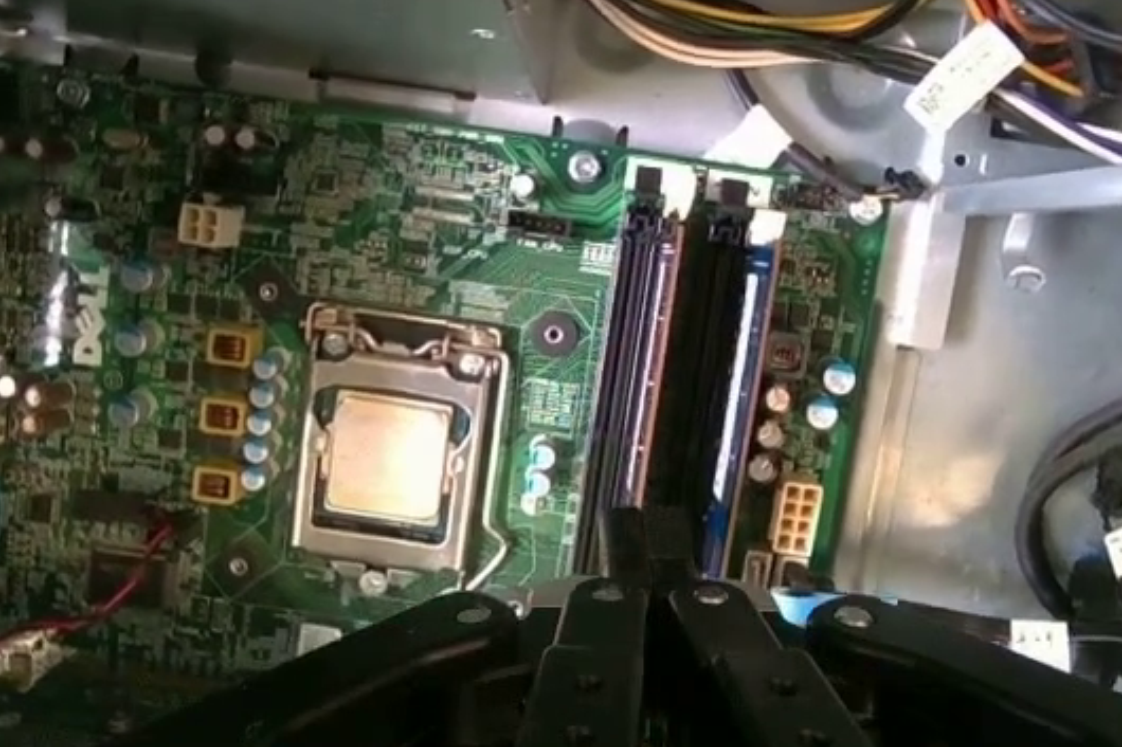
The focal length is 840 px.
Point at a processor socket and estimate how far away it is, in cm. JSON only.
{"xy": [409, 392], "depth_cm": 21.4}
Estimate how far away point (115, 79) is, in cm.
21.3
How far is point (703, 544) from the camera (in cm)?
20.5
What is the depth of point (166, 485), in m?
0.223
